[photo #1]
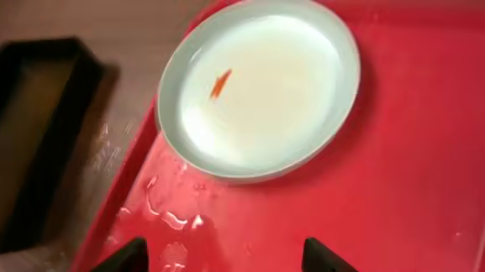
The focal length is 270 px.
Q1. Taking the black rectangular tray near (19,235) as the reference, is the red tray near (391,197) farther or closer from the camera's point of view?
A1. Closer

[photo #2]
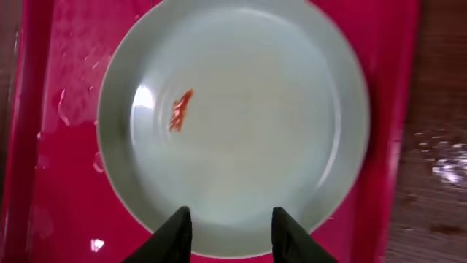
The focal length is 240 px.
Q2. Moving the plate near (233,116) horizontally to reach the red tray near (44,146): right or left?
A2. Left

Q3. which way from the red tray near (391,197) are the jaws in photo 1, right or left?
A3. Left

